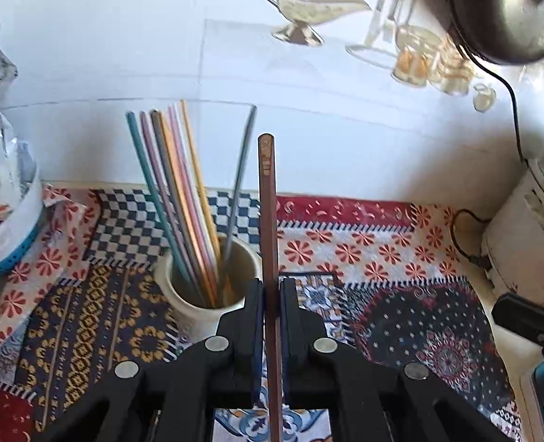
| distance from the patterned cloth at (411, 326) to the brown chopstick at (268, 217) (inches) | 12.4 |
| camera-to-spot at (167, 205) distance (inches) | 9.7 |
| the single grey chopstick at (238, 183) to the white cup at (196, 312) dist (inches) | 4.8 |
| viewer distance to the brown chopstick at (268, 217) (inches) | 5.2 |
| the single grey chopstick at (238, 183) rearward offset from the white cup at (196, 312) (inches) | 2.0 |
| proximity winner the patterned cloth at (411, 326) vs the white tiled wall at (106, 26) | white tiled wall |
| the spot at (45, 109) camera range (inches) | 10.8 |
